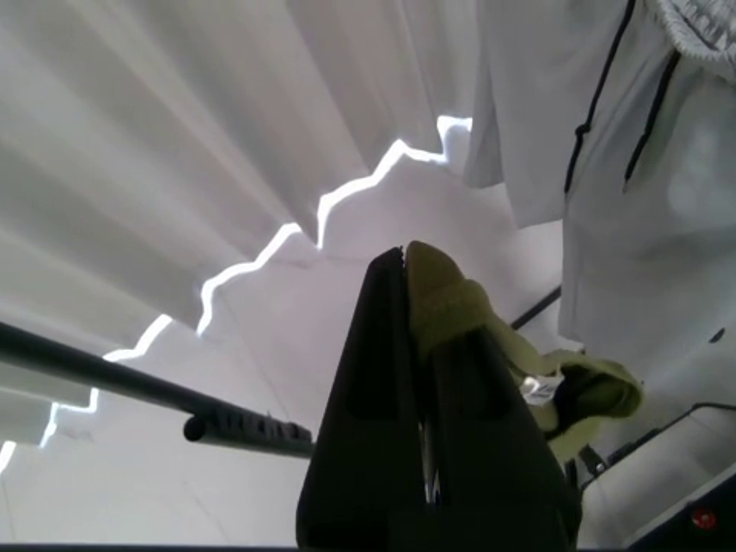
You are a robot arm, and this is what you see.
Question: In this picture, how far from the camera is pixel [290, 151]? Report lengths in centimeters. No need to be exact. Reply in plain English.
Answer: In camera coordinates, pixel [290, 151] has a depth of 120 centimeters.

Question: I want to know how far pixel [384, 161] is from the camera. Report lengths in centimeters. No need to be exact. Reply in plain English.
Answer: The range from the camera to pixel [384, 161] is 142 centimeters.

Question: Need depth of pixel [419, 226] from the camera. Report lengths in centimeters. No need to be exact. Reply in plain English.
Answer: The range from the camera to pixel [419, 226] is 134 centimeters.

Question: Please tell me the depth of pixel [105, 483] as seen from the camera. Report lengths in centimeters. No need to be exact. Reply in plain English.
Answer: The distance from the camera to pixel [105, 483] is 128 centimeters.

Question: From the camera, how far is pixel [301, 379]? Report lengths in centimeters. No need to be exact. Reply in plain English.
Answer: The camera is separated from pixel [301, 379] by 125 centimeters.

